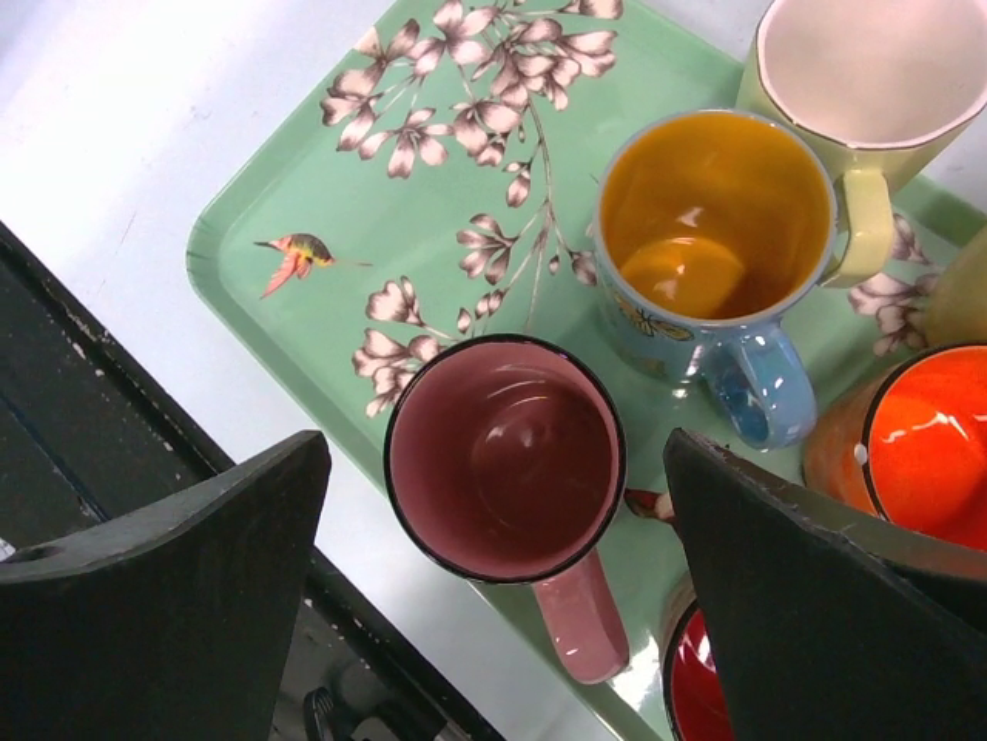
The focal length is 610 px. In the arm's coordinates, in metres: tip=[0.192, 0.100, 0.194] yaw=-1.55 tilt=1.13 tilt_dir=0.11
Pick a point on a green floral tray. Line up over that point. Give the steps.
Green floral tray: at (409, 219)
Where the gripper would land: (561, 482)
Gap right in the picture ≈ -0.089 m
Gap up in the picture ≈ 0.160 m
Picture right, in the arm's axes = (cos(yaw), sin(yaw)) = (cos(-1.55), sin(-1.55)) = (0.021, -1.000)
Picture up, in the arm's axes = (-sin(yaw), cos(yaw)) = (1.000, 0.021)
Move = gap right × picture right + gap up × picture up = -0.089 × (0.021, -1.000) + 0.160 × (1.000, 0.021) = (0.158, 0.092) m
Goal = tip + move = (0.192, 0.100) + (0.158, 0.092) = (0.350, 0.192) m
Length of the move = √(0.158² + 0.092²) = 0.183 m
Lined up to begin with (within 0.02 m)? 0.183 ≥ 0.02, so no
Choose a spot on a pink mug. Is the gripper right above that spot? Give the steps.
Pink mug: at (505, 456)
Where the gripper would land: (561, 482)
Gap right in the picture ≈ -0.030 m
Gap up in the picture ≈ 0.015 m
Picture right, in the arm's axes = (cos(yaw), sin(yaw)) = (cos(-1.55), sin(-1.55)) = (0.021, -1.000)
Picture up, in the arm's axes = (-sin(yaw), cos(yaw)) = (1.000, 0.021)
Move = gap right × picture right + gap up × picture up = -0.030 × (0.021, -1.000) + 0.015 × (1.000, 0.021) = (0.014, 0.030) m
Goal = tip + move = (0.192, 0.100) + (0.014, 0.030) = (0.206, 0.130) m
Length of the move = √(0.014² + 0.030²) = 0.033 m
Lined up (within 0.02 m)? 0.033 ≥ 0.02, so no
